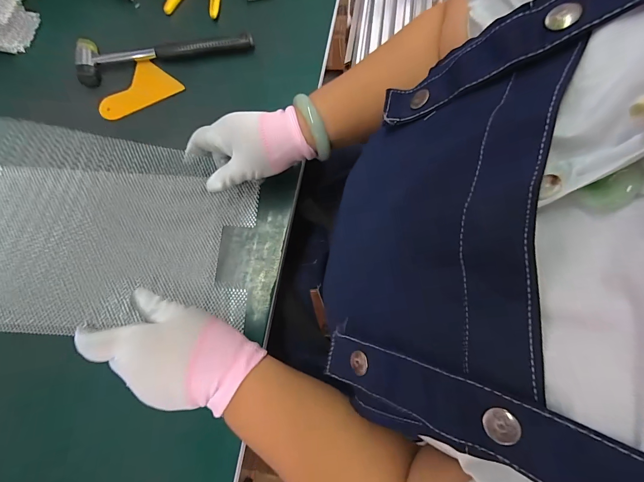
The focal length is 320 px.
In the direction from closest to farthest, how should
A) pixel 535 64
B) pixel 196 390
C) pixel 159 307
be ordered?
pixel 535 64 < pixel 196 390 < pixel 159 307

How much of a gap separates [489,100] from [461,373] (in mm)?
144

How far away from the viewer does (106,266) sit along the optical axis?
1.116 ft

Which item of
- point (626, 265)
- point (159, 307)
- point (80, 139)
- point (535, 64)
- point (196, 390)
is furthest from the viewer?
point (80, 139)

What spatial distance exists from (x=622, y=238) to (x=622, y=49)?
0.08 meters

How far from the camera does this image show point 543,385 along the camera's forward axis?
131 millimetres

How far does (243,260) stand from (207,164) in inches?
4.65

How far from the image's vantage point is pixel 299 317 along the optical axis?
0.43 meters

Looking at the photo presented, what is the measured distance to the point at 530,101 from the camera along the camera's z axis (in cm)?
16.1

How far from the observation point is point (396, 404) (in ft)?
0.56

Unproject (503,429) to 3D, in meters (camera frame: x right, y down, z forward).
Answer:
(0.077, 0.080, 0.134)

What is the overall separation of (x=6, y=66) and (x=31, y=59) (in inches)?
1.35

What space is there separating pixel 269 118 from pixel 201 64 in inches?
8.04

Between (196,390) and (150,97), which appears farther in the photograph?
(150,97)

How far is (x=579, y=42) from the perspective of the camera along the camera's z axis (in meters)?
0.15

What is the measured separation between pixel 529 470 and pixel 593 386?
0.139ft

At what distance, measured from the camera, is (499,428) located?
0.442ft

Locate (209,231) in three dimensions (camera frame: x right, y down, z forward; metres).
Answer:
(-0.134, -0.011, 0.377)

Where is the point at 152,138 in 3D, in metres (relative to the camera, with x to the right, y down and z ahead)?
(-0.255, -0.154, 0.475)

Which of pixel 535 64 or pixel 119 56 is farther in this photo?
pixel 119 56

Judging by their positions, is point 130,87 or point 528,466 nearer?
point 528,466

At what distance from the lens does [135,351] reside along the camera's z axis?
24.5 centimetres

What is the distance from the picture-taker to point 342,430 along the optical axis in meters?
0.25
